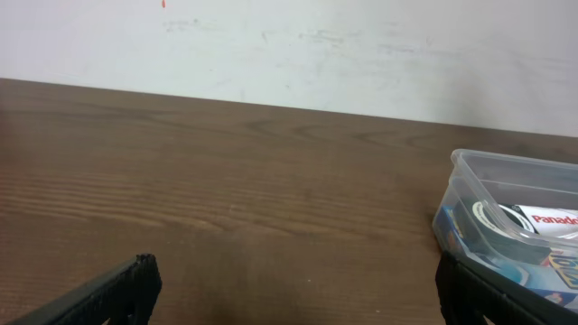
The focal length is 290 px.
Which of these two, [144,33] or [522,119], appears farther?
[522,119]

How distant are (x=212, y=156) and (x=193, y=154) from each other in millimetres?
27

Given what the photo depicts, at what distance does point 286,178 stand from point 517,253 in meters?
0.26

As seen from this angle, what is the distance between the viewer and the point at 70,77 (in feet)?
1.85

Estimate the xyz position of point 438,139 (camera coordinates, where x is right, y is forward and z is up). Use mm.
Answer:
(283, 563, 46)

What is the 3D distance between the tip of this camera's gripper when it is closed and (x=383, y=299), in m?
0.21

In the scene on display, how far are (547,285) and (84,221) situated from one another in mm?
450

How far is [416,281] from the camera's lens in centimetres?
29.0

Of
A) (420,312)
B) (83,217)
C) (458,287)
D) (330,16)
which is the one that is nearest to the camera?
(458,287)

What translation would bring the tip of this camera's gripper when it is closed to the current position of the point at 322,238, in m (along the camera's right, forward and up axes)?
(0.035, 0.226, -0.049)

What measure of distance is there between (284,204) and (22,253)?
0.26m

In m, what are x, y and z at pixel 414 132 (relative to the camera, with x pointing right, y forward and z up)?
(0.244, 0.577, 0.061)

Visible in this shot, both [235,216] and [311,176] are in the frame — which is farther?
[311,176]

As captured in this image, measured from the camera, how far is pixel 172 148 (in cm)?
43.1

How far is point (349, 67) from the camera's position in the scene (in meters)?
0.56

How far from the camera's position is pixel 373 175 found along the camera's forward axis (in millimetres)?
436

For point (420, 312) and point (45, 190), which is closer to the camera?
point (420, 312)

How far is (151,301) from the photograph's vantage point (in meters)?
0.09

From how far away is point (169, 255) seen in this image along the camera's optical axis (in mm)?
279

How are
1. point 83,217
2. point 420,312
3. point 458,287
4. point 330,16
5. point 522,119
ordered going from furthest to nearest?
point 522,119, point 330,16, point 83,217, point 420,312, point 458,287

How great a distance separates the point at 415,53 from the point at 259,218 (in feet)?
1.43

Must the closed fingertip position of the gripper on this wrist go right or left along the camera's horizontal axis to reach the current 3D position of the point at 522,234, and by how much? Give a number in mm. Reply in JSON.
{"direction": "right", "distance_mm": 183}

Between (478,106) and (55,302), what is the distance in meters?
0.71

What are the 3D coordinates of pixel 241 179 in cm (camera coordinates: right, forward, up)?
(-6.6, 39.0, -2.1)

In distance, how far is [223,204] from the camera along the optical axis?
34.7cm

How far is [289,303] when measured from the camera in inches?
10.06

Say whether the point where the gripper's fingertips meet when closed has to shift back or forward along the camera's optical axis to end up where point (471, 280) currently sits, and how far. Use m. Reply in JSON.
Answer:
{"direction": "back", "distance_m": 0.019}
